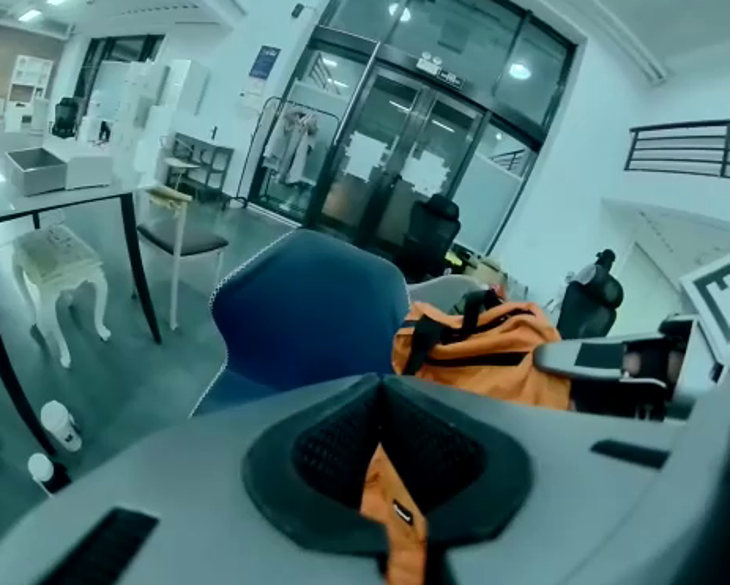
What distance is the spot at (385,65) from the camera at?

2.27m

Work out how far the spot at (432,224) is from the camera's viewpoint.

2.03m

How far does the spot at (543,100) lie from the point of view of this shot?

2.25m

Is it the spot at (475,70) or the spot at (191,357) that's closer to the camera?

The spot at (191,357)

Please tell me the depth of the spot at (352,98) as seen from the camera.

2.45m

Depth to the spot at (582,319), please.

1.07m

